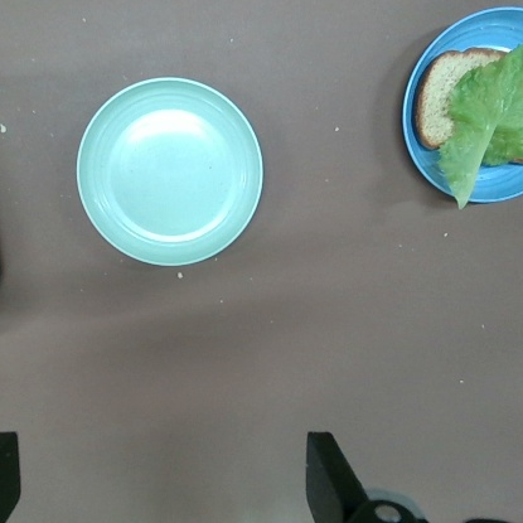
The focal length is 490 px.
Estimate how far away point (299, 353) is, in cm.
59.6
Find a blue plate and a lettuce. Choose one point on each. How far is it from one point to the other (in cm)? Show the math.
Blue plate: at (503, 28), depth ≈ 50.9 cm
Lettuce: at (503, 103), depth ≈ 48.5 cm
Difference across the image ≈ 8.9 cm
Depth difference = 50.9 − 48.5 = 2.4 cm
Straight-line distance = √(difference across the image² + depth difference²) = √(8.9² + 2.4²) = 9.2 cm
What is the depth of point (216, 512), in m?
0.646
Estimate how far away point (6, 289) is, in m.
0.570
